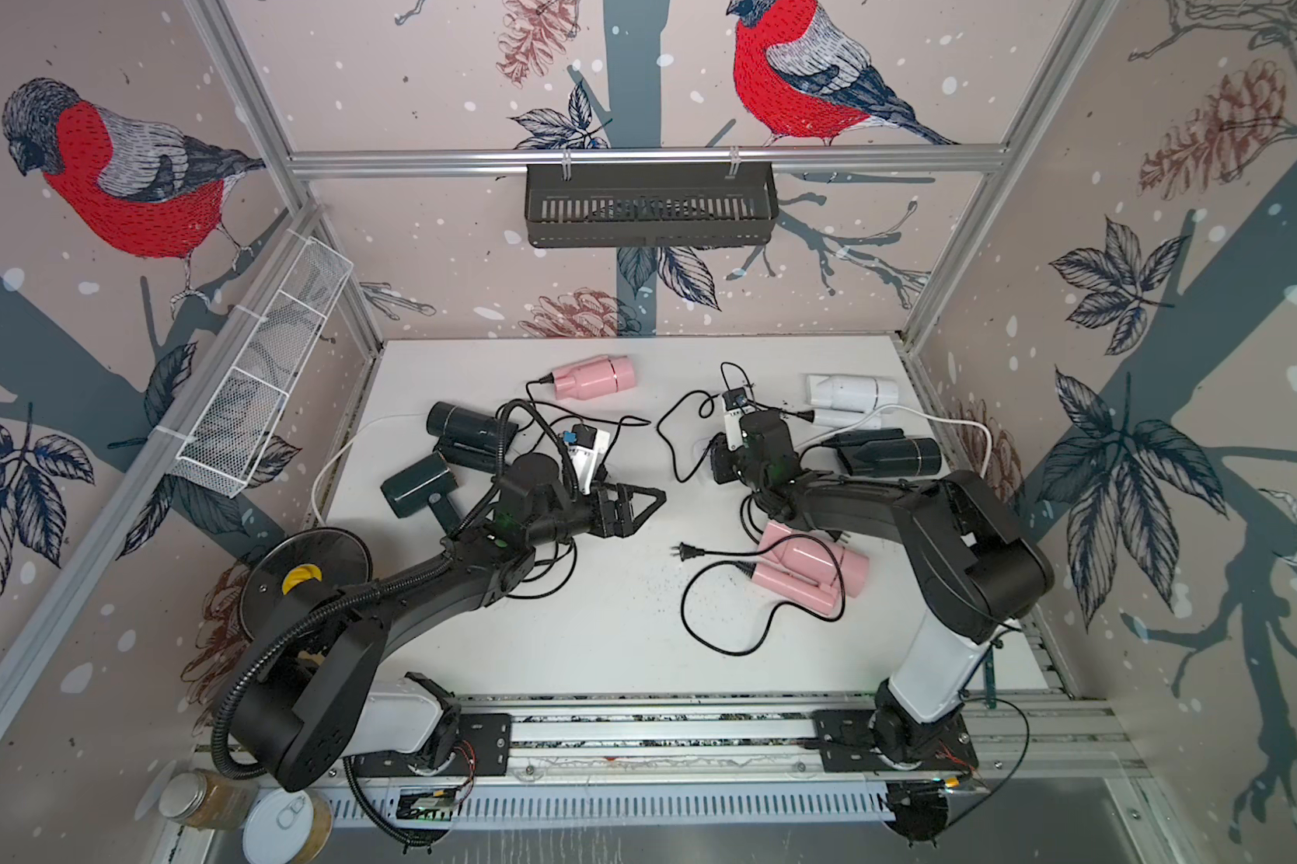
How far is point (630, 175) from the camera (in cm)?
94.5
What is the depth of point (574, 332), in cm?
126.9
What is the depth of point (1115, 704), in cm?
77.6
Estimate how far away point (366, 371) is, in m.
1.250
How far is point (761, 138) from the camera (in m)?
0.949
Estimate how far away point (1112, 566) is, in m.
0.753
